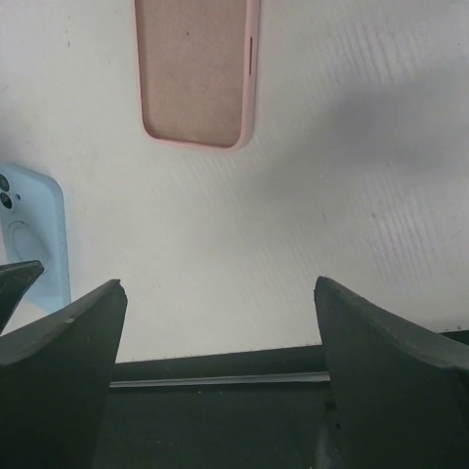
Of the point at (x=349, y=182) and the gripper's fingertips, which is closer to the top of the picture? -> the point at (x=349, y=182)
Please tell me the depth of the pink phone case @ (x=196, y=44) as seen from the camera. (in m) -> 0.217
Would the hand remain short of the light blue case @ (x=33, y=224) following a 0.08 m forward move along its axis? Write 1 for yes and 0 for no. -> 1
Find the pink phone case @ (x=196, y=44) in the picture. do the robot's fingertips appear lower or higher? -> lower
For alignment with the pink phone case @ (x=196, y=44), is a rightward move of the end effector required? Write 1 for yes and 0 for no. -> 0
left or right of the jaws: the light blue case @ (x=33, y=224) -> left
